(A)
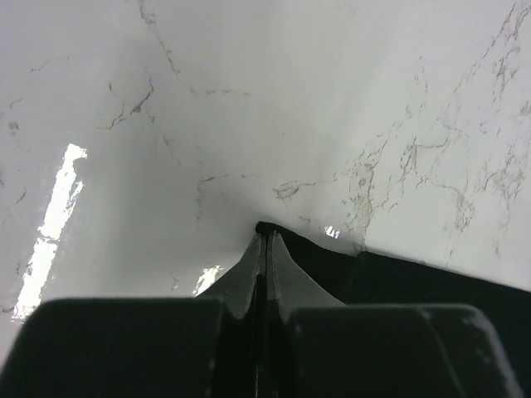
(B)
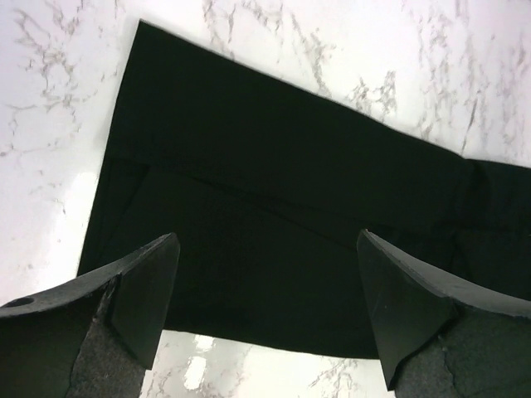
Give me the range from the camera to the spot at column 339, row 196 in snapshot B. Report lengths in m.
0.368 m
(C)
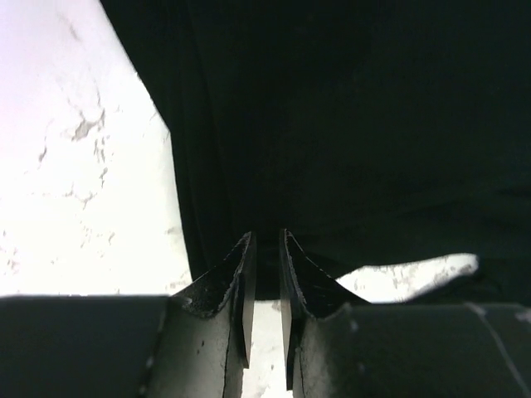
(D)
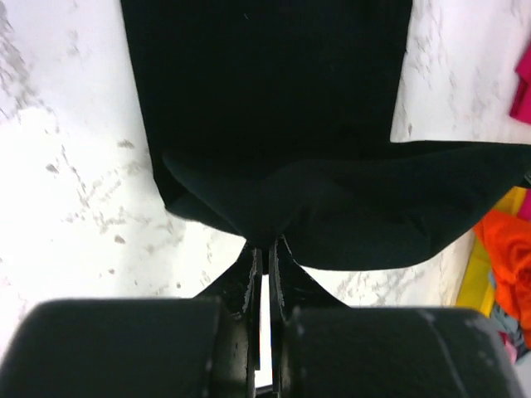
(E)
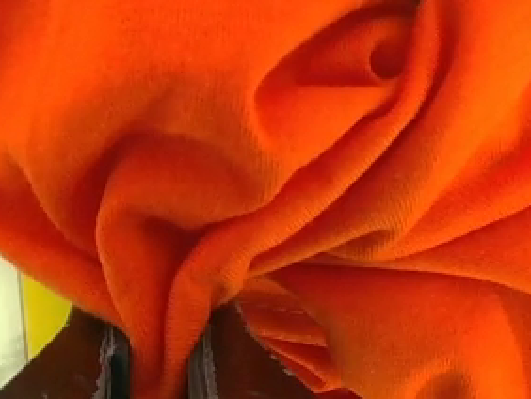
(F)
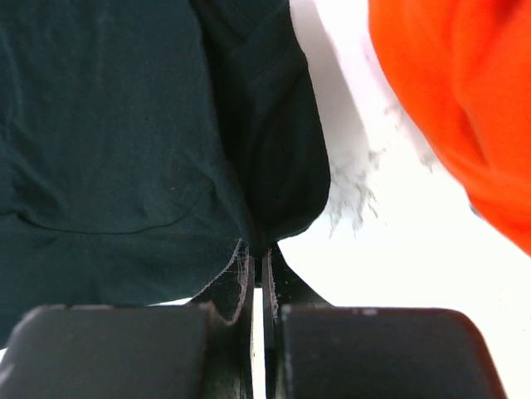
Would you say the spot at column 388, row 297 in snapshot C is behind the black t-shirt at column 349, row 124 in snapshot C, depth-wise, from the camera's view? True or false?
true
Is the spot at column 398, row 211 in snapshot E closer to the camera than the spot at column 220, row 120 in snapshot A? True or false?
true
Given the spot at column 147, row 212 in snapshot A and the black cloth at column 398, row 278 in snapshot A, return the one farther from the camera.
the black cloth at column 398, row 278 in snapshot A
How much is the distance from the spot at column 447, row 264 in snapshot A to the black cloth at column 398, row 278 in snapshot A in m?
0.043 m
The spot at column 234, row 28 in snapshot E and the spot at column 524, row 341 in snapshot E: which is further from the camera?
the spot at column 524, row 341 in snapshot E
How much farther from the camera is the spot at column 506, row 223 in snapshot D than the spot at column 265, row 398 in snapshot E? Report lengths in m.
0.426 m
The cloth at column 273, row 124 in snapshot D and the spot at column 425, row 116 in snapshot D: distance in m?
0.242 m
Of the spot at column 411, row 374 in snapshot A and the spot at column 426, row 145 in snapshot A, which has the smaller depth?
the spot at column 411, row 374 in snapshot A
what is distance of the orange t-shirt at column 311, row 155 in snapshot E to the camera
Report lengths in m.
0.099 m
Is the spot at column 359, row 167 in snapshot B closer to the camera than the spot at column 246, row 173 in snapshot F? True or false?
false
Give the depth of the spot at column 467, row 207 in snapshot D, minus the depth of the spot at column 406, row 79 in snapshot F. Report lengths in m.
0.103 m
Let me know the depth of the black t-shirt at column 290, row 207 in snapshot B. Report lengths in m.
0.347 m
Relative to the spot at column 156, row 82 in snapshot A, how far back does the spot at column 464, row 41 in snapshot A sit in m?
0.051 m
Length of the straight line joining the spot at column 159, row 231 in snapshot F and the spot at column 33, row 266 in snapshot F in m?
0.132 m
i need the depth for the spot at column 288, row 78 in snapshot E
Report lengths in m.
0.104 m
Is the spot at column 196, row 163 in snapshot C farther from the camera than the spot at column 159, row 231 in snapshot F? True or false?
false
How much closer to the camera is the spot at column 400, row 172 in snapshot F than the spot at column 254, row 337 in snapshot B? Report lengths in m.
0.167 m
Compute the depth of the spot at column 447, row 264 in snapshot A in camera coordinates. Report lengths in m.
0.215 m
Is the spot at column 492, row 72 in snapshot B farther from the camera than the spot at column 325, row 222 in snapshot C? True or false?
true
